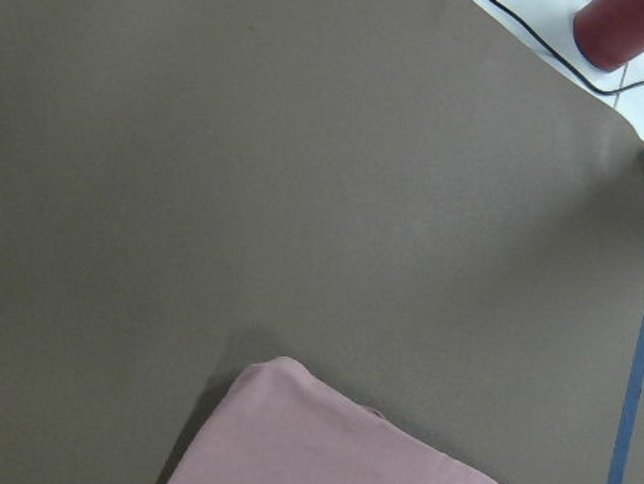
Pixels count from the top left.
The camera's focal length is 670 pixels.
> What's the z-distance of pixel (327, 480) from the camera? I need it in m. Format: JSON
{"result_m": 0.273}
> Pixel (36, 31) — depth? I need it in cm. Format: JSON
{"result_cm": 28.4}
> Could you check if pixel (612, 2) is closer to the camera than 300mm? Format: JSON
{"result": false}
